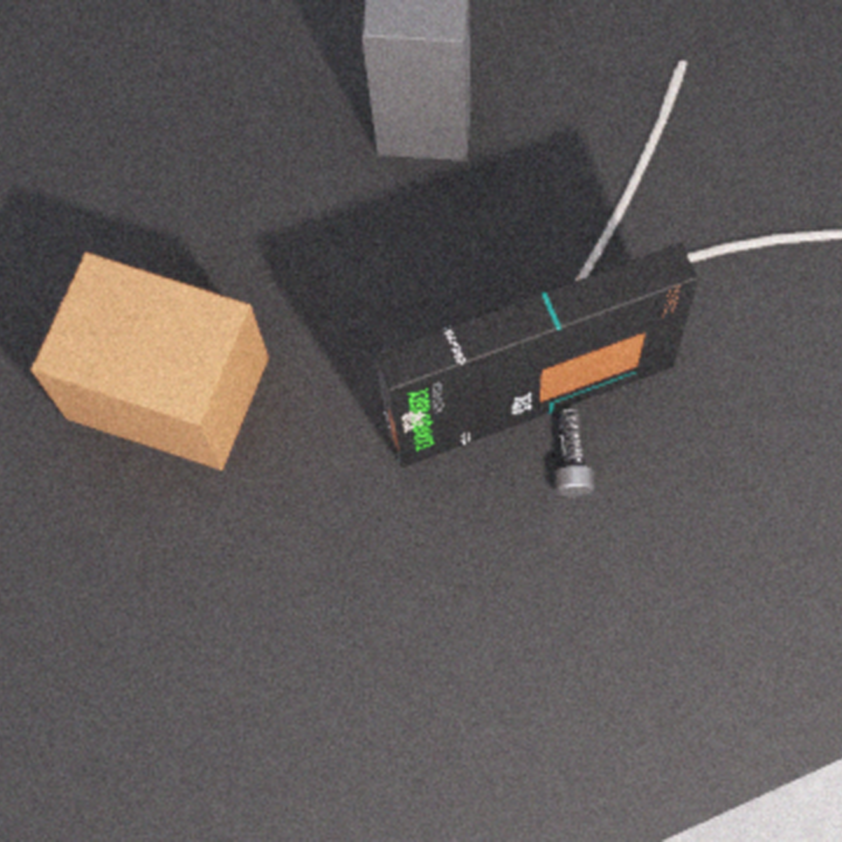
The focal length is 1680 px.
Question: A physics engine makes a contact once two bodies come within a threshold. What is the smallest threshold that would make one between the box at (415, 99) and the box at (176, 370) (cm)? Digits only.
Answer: 13

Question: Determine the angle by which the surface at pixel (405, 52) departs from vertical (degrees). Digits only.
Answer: 0

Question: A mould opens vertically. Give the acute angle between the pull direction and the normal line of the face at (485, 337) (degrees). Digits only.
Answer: 1

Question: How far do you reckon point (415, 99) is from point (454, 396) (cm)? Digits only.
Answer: 16

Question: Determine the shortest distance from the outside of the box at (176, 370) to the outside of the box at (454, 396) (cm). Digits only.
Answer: 7

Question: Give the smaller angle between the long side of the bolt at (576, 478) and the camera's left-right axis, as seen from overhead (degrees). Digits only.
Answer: 87

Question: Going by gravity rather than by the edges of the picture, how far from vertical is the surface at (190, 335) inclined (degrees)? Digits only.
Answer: 90

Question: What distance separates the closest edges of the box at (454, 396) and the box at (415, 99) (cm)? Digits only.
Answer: 13

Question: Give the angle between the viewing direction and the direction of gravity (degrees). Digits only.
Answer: 19

